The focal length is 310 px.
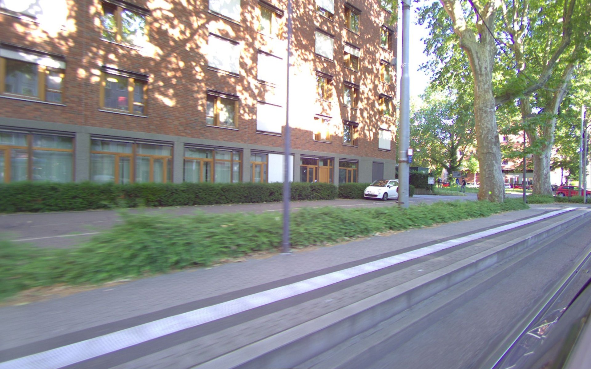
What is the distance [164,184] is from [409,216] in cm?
1038

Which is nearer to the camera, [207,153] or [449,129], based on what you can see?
[207,153]

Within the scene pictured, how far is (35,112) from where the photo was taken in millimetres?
12053

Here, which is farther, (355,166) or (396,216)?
(355,166)

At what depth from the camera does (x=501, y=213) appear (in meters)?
11.4

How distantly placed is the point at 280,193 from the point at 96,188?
30.1ft

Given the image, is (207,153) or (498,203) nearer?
(498,203)

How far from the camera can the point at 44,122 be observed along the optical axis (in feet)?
40.2

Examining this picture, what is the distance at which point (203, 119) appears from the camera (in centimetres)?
1657

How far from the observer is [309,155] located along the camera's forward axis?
22.0 meters

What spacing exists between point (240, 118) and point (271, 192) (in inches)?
182

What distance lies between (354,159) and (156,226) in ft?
73.4

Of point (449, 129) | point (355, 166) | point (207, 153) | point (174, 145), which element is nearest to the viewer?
point (174, 145)

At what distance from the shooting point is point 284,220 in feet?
19.9

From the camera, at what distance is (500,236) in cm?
628

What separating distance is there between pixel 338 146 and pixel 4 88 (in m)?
19.0

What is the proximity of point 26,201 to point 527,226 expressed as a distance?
51.0ft

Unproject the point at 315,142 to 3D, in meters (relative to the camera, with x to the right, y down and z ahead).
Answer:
(1.70, -2.72, 22.17)

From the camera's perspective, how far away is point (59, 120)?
1255 cm

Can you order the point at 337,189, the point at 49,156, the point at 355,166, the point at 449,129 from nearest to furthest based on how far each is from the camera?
the point at 49,156, the point at 337,189, the point at 355,166, the point at 449,129

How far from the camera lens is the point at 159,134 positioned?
15.1 metres

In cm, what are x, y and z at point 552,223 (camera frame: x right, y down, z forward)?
(725, 115, 851)

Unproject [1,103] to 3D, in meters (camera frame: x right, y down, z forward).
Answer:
(-10.83, -2.77, 11.40)
